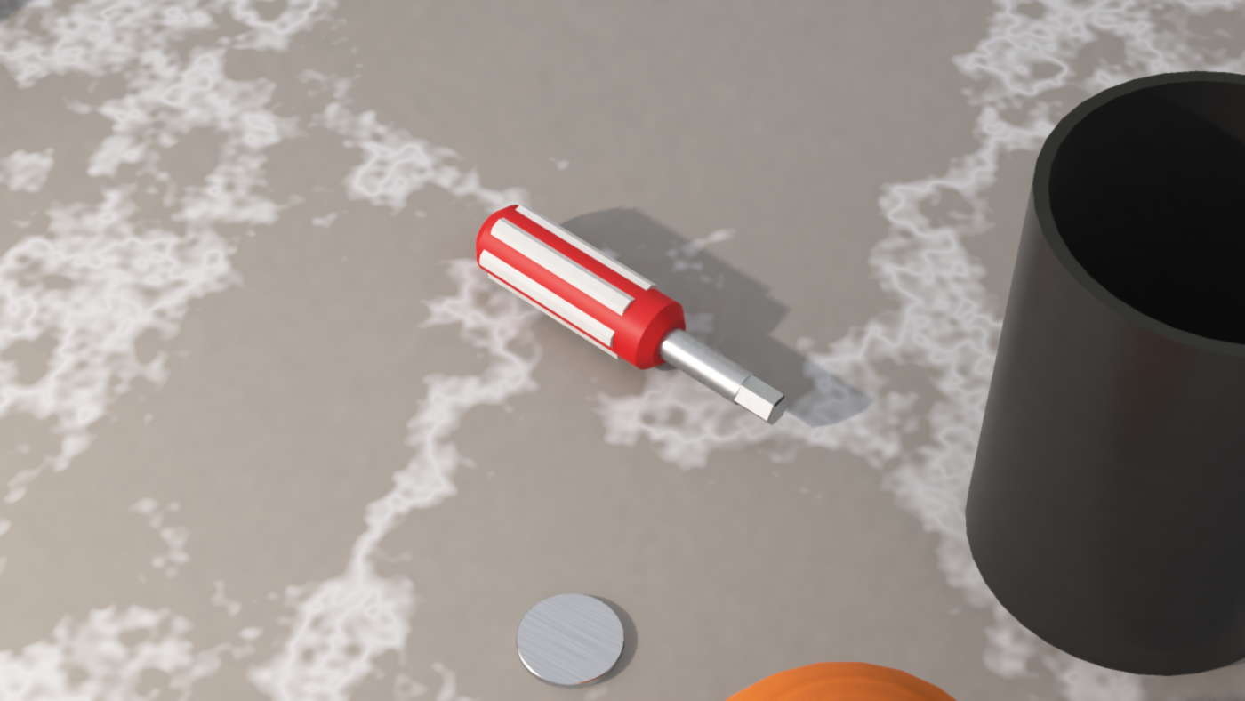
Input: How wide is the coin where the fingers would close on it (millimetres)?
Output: 23 mm
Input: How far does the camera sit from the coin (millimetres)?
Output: 483 mm
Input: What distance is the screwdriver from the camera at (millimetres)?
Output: 526 mm
